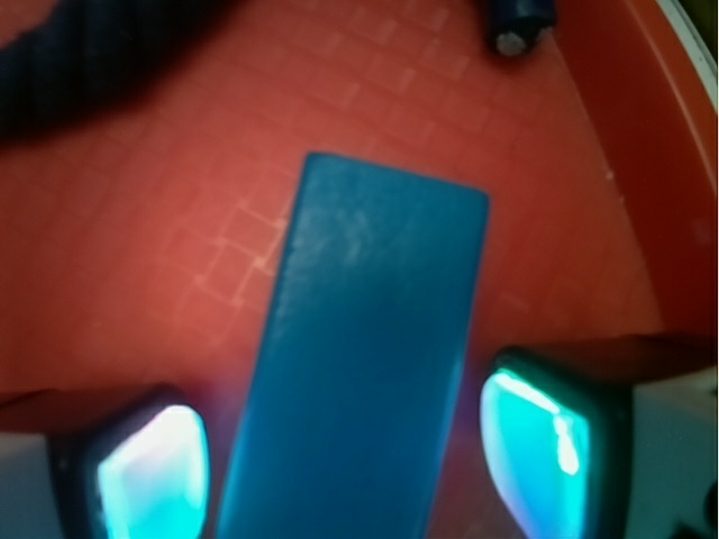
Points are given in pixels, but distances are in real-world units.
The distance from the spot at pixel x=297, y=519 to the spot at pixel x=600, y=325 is 3 inches.
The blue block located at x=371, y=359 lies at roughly 3 inches from the camera.
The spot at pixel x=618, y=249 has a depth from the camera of 3 inches.
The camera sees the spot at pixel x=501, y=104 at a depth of 3 inches.
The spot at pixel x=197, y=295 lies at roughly 3 inches from the camera.
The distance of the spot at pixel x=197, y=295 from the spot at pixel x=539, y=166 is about 3 inches.
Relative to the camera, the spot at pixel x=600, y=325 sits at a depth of 3 inches.
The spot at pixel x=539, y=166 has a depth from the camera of 3 inches.
